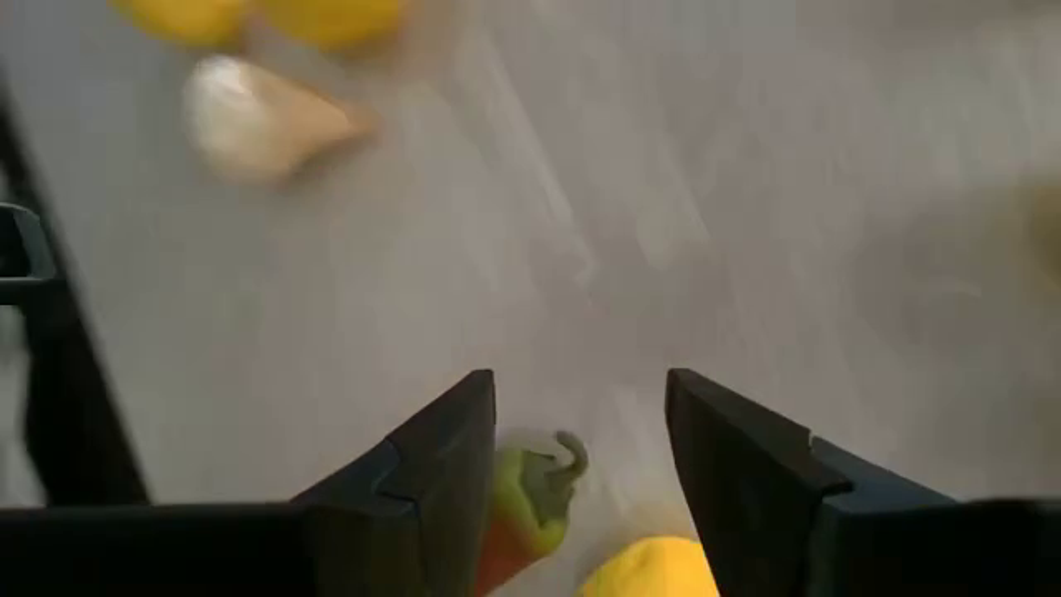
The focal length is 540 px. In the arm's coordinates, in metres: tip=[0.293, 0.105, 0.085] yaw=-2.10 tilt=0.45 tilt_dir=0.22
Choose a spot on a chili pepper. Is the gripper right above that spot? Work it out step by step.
Chili pepper: pixel (529, 508)
Going straight down, the gripper lands at: (648, 342)
Error right in the image ≈ -0.039 m
Error up in the image ≈ -0.059 m
Image right, in the arm's axes = (cos(yaw), sin(yaw)) = (cos(-2.10), sin(-2.10)) = (-0.505, -0.863)
Image up, in the arm's axes = (-sin(yaw), cos(yaw)) = (0.863, -0.505)
Move = error right × image right + error up × image up = -0.039 × (-0.505, -0.863) + (-0.059) × (0.863, -0.505) = (-0.031, 0.063) m
Target = tip + move = (0.293, 0.105) + (-0.031, 0.063) = (0.262, 0.168) m
Length of the move = √((-0.031)² + 0.063²) = 0.070 m
Lined up (within 0.02 m)? 0.070 ≥ 0.02, so no
